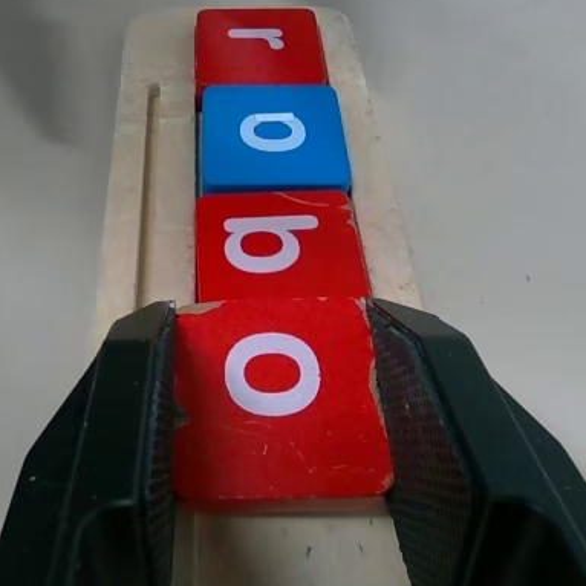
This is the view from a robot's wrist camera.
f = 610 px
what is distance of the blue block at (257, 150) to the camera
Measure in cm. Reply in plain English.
The distance from the camera to the blue block at (257, 150) is 12.3 centimeters.

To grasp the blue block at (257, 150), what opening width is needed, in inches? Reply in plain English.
Width-wise, the blue block at (257, 150) comes in at 1.2 inches.

